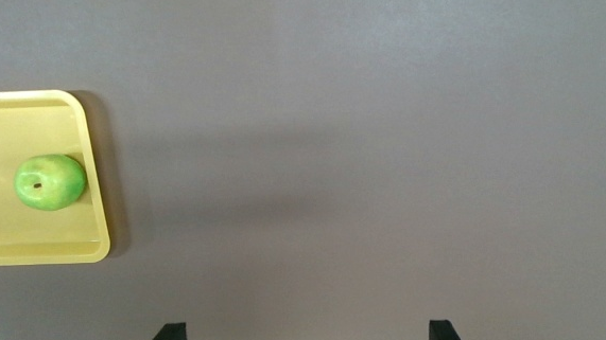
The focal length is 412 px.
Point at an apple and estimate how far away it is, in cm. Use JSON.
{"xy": [49, 180], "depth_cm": 55.7}
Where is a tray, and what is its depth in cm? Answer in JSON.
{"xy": [57, 240], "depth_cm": 65.1}
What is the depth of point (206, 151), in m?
0.610
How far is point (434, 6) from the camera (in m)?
0.549
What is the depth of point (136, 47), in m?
0.574
